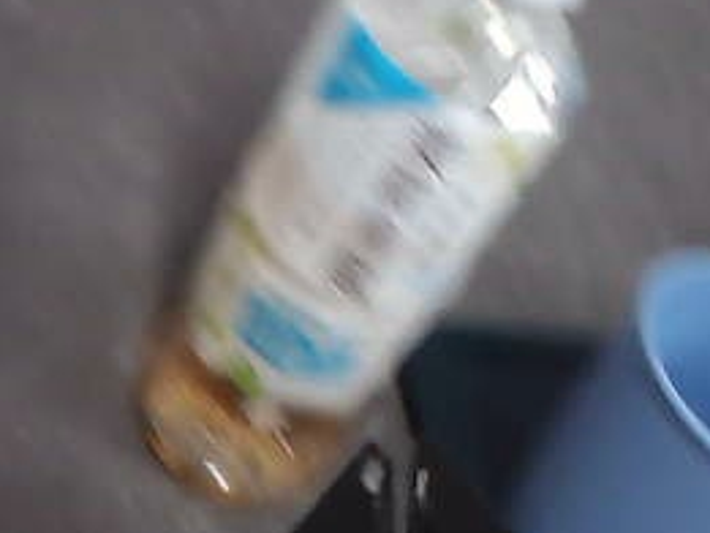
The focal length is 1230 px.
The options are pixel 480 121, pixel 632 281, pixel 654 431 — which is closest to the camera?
pixel 480 121

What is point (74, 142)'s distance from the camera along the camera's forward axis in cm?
45.6

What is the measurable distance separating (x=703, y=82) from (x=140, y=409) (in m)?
0.407

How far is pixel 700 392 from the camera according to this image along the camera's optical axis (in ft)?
1.306

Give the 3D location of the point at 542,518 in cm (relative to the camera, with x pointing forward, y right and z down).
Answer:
(38.0, 5.7, 7.6)

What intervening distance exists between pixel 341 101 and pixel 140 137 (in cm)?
20.6

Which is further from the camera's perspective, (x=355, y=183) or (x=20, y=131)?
(x=20, y=131)

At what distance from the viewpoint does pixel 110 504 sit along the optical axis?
1.208ft

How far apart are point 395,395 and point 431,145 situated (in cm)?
17.8

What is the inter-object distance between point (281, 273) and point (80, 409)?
0.104 metres

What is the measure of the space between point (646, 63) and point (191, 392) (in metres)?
0.394

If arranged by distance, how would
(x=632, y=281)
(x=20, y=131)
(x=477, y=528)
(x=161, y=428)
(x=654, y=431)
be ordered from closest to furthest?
(x=477, y=528) → (x=654, y=431) → (x=161, y=428) → (x=20, y=131) → (x=632, y=281)

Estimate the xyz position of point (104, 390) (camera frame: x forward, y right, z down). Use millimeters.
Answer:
(392, -78, 38)

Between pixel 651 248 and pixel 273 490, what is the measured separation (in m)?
0.246

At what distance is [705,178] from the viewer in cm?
61.0

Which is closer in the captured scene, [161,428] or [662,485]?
[662,485]

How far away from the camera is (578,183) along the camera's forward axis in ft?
1.854

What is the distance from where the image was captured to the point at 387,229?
29.4 centimetres

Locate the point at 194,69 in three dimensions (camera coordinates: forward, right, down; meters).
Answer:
(0.510, -0.066, -0.082)

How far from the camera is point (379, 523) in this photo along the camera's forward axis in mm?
105

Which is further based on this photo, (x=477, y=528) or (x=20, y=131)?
(x=20, y=131)

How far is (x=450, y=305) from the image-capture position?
47.8 cm

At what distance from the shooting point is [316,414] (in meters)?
0.354
